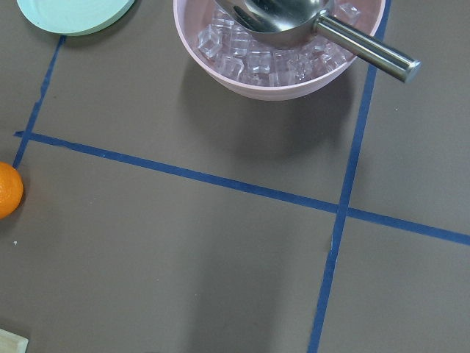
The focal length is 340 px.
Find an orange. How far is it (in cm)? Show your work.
Location: (10, 179)
Opposite edges: (11, 167), (11, 212)
Span in pixels = 212 - 167 = 45 px
Actual span ≈ 5.5 cm
Distance = focal length * actual span / span in pixels = 340 * 5.5 / 45 = 41.6 cm
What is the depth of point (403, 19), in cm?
40.1
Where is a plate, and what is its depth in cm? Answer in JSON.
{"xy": [69, 18], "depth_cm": 45.8}
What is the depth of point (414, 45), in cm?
39.3
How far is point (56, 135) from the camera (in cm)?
43.2
